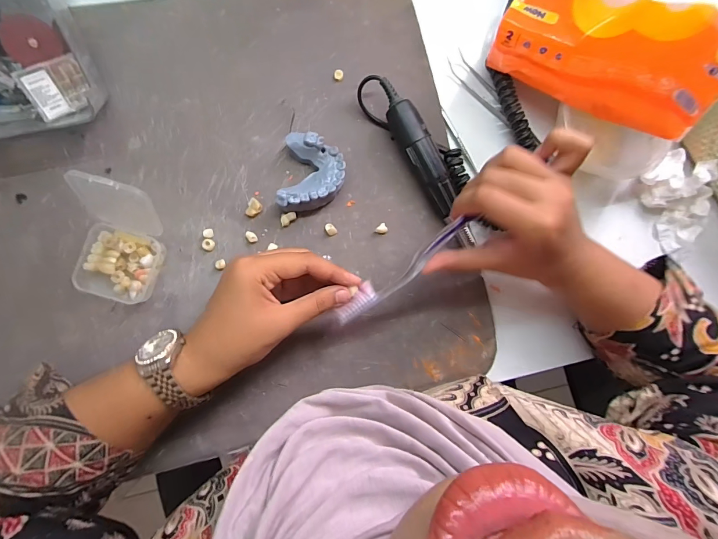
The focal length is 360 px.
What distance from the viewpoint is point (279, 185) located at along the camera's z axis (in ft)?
1.055

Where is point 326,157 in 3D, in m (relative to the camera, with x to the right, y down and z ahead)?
(-0.028, -0.096, 0.311)

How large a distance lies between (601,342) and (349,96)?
30.9cm

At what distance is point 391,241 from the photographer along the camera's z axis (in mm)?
330

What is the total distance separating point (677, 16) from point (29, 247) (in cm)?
50.8

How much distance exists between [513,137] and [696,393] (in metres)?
0.247

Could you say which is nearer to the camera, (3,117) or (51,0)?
(51,0)

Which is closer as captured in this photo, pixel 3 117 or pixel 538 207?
pixel 538 207

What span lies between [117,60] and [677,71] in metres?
0.443

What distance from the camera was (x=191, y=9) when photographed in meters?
0.323

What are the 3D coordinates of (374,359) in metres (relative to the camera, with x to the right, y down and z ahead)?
(0.014, 0.079, 0.321)

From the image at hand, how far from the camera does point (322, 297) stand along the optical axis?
0.266 meters

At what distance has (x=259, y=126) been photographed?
323 mm

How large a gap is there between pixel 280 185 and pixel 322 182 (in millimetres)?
39

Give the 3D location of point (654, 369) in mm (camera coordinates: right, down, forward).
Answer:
(239, 81, 293)

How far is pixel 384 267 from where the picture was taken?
32.6 centimetres

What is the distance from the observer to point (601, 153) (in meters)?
0.338

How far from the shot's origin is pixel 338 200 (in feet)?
1.075

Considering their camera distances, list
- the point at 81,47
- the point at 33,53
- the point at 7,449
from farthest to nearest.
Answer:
1. the point at 81,47
2. the point at 33,53
3. the point at 7,449

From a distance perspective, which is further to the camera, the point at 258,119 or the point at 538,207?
the point at 258,119

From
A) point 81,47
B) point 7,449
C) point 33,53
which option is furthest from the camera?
point 81,47

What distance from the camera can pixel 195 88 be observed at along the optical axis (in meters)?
0.319

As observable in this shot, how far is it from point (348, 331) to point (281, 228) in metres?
0.108
